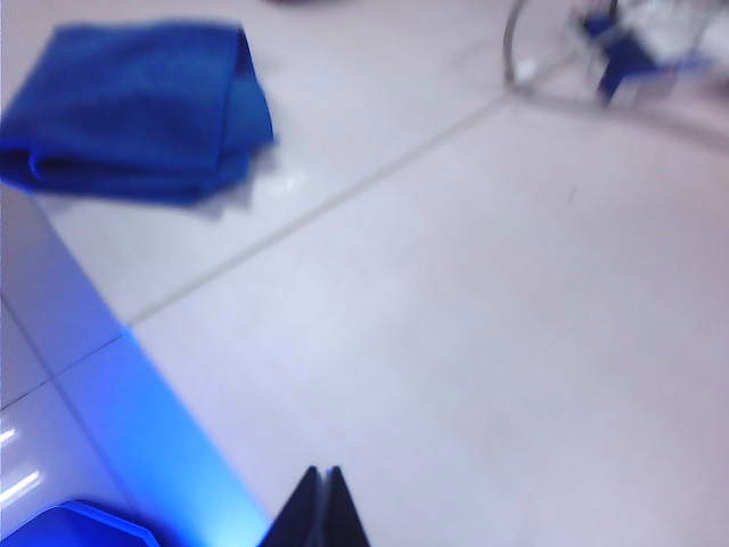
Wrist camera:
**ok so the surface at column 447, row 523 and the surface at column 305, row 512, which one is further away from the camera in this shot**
The surface at column 447, row 523.

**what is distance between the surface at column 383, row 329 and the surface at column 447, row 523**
10.7 centimeters.

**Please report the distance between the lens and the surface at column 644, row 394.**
30.1 centimeters.

